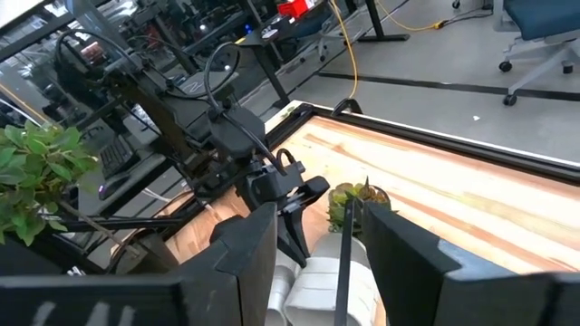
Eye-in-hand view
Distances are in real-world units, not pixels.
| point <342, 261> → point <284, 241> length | 13.5 cm |
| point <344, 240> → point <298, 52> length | 456.8 cm |
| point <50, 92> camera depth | 318.6 cm |
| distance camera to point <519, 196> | 44.1 cm |
